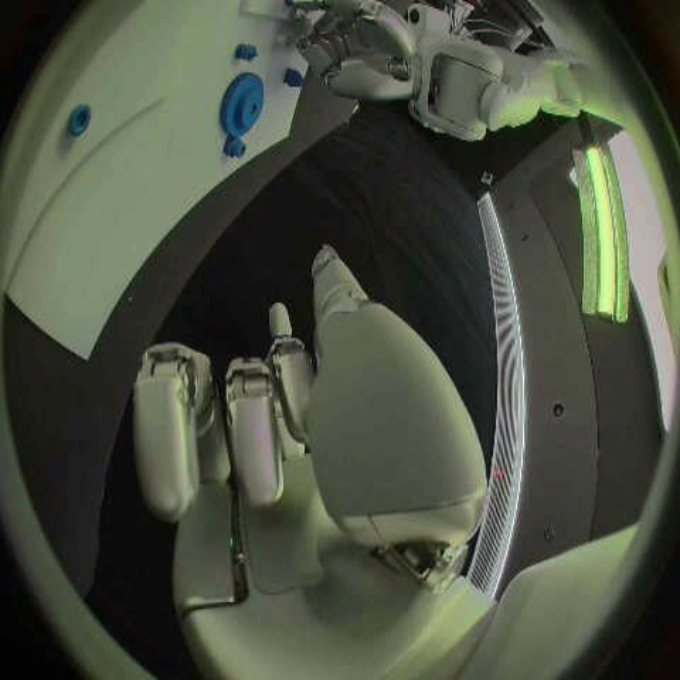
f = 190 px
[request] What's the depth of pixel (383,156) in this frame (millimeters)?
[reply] 1164 millimeters
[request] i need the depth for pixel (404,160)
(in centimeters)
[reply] 130.3 centimeters
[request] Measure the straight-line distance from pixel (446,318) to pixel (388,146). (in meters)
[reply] 1.291 meters
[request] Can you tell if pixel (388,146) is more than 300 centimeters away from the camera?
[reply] No
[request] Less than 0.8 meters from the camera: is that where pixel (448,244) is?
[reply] No
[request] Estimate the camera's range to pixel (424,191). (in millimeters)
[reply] 1264 millimeters
